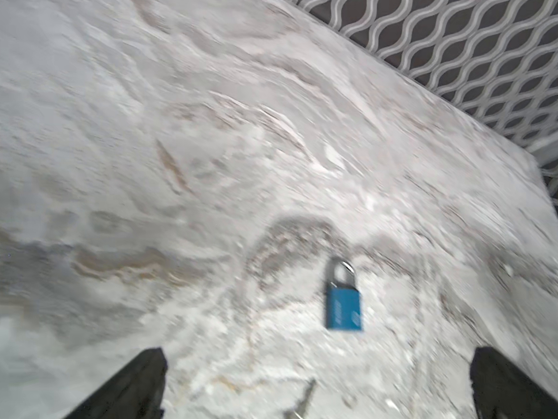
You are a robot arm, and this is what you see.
Q1. What forward distance along the approach axis separates the fingertips from the blue padlock at (342, 302)? Reply in plain English.
A1. 15.8 cm ahead.

Q2. In the gripper's frame of reference, is the silver key at (295, 416) up or down from the jaws' axis, and how much? Reply in plain English.
A2. 17.2 cm down.

Q3. What depth would a depth sensor at the camera report for the silver key at (295, 416)? Reply in plain English.
A3. It's roughly 24.7 cm from the lens.

Q4. How far across, left or right, is the blue padlock at (342, 302) from the jaws? Reply in plain English.
A4. 2.3 cm to the right, roughly.

